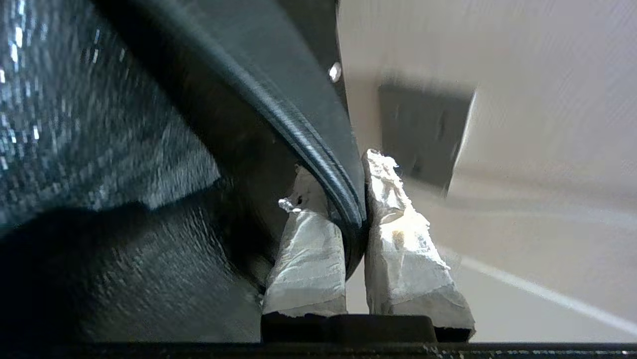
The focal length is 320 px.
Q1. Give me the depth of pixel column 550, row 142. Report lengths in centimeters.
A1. About 30.4 centimeters.

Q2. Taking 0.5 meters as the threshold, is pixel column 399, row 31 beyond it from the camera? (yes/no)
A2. No

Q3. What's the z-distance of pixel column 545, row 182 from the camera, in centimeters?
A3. The camera is 33.9 centimeters from pixel column 545, row 182.

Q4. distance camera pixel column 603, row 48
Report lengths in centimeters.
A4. About 22.3 centimeters.

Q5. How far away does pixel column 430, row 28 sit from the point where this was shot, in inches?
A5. Pixel column 430, row 28 sits about 10.4 inches away.

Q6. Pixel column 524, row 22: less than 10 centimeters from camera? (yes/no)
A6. No

